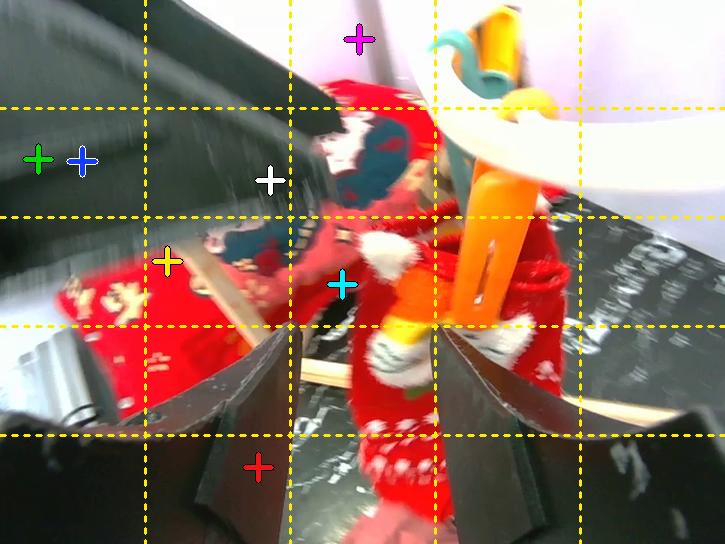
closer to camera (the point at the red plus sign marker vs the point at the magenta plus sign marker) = The point at the red plus sign marker
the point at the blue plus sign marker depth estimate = 8.8 cm
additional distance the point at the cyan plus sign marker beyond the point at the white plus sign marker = 52.8 cm
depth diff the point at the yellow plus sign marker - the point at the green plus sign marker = 47.2 cm
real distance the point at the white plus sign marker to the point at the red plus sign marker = 5.9 cm
